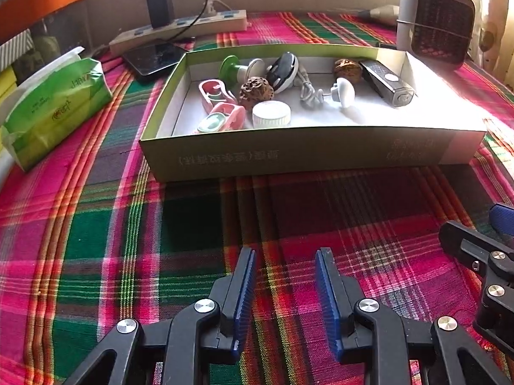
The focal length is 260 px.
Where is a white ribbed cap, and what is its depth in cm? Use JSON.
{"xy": [272, 112], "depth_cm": 17.6}
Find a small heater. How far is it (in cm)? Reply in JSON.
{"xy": [435, 24], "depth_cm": 25.8}
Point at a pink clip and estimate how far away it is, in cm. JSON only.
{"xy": [213, 91], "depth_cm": 20.6}
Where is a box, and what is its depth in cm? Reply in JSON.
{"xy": [439, 133], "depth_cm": 15.0}
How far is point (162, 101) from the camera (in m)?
0.169
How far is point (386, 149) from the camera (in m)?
0.156
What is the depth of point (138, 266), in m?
0.123
